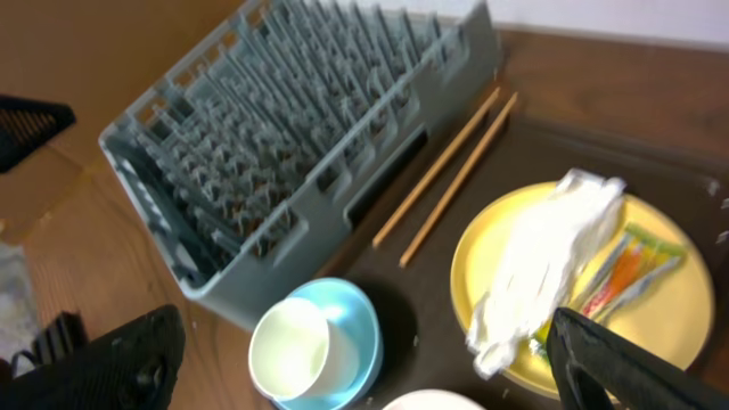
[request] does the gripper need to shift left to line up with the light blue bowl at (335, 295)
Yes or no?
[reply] yes
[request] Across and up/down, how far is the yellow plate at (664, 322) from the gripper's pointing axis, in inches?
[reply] The gripper should go 8.8 in right and 4.8 in down.
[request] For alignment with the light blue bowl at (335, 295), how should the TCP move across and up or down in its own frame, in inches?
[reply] You'd move 1.1 in left and 6.6 in down.
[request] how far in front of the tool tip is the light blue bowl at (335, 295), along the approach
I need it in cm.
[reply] About 22.7 cm along the axis.
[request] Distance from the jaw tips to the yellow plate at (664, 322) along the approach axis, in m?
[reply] 0.140 m in the pointing direction.
